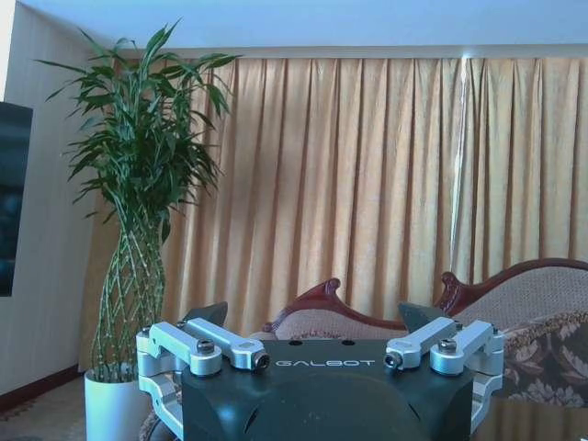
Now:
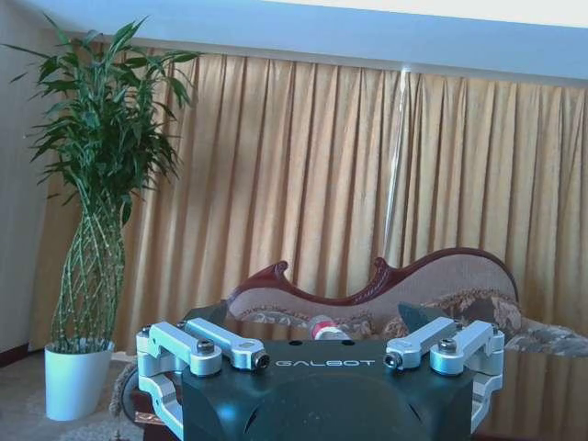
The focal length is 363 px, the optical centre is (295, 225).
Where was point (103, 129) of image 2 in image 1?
[137, 141]
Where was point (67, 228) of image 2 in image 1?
[112, 247]
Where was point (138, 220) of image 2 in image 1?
[181, 236]
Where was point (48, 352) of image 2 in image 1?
[87, 380]
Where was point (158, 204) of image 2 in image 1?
[200, 219]
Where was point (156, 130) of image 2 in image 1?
[193, 139]
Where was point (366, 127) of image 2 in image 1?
[422, 124]
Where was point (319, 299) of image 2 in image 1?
[376, 322]
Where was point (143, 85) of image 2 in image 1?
[179, 94]
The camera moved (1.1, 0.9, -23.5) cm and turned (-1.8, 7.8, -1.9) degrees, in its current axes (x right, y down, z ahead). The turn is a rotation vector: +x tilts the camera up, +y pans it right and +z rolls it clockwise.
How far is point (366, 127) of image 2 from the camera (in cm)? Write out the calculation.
Same point in image 1: (422, 124)
Lens distortion: small
With the camera's turn undone = (422, 124) rotated by (1.8, -7.8, 1.9) degrees = (373, 119)
Disparity in y = 119 − 127 = -8 px, too small to triangulate
Depth ≈ 267.6 cm
